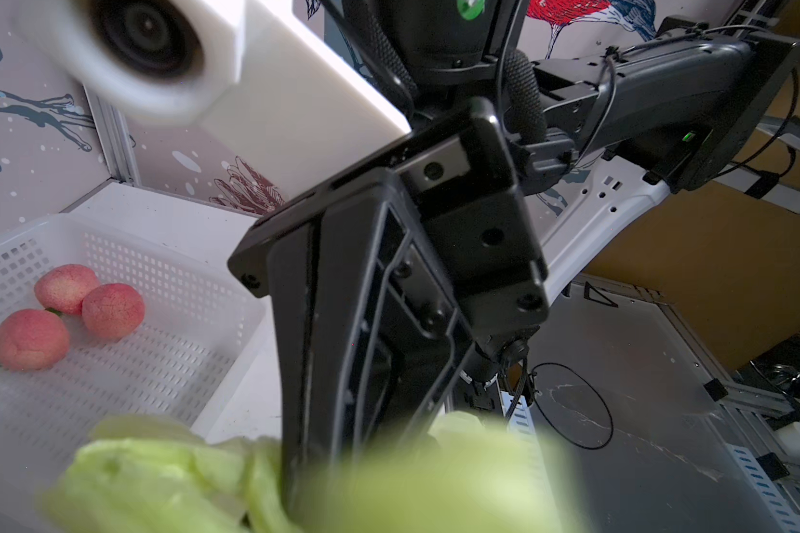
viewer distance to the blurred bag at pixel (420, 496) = 2.5in
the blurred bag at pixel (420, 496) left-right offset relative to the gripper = right 0.5in
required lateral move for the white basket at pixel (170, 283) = left
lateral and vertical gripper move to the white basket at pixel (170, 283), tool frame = left 10.0in, down 5.1in
